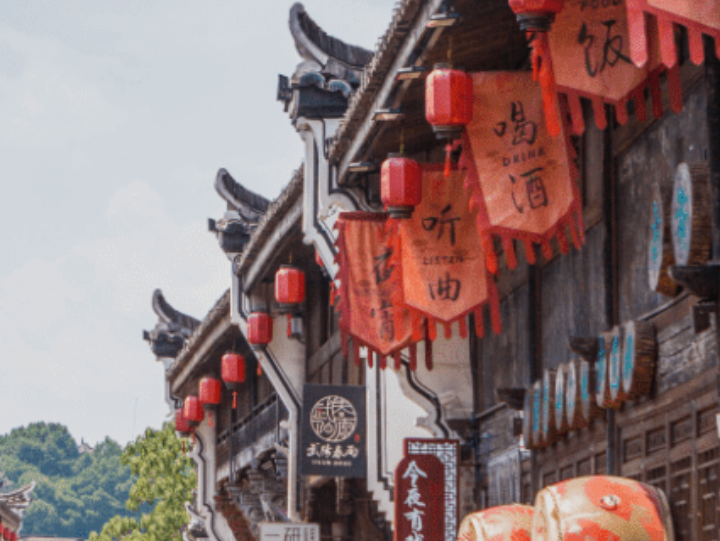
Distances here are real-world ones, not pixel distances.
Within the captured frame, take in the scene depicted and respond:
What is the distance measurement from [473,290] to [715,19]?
234 inches

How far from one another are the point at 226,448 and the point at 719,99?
22.5m

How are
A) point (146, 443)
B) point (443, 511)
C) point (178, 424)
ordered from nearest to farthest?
point (443, 511), point (178, 424), point (146, 443)

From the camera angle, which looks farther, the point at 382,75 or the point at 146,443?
the point at 146,443

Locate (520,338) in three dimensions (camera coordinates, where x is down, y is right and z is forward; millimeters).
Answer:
(564, 1322, 16379)

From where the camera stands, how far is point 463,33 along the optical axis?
45.8ft

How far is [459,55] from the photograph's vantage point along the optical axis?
47.3 feet

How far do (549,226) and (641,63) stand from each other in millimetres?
2899

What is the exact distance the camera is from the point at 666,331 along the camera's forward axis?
41.0 feet

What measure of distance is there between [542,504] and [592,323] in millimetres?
2788

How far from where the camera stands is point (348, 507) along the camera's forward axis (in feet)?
78.8

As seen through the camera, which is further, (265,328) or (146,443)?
(146,443)

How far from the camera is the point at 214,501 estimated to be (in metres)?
31.8

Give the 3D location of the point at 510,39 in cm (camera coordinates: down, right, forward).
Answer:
(-164, 106, 1422)

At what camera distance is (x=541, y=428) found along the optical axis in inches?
592

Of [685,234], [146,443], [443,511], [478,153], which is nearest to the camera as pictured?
[685,234]

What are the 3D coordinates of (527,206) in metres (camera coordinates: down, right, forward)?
(-0.41, 1.08, 12.92)

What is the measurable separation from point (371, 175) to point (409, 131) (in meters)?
1.01

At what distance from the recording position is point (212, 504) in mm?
32467

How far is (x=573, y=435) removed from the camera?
14733mm

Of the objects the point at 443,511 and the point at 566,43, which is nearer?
the point at 566,43

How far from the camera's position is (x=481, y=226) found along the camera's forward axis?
13560 millimetres

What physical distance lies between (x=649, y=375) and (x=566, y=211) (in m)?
1.17
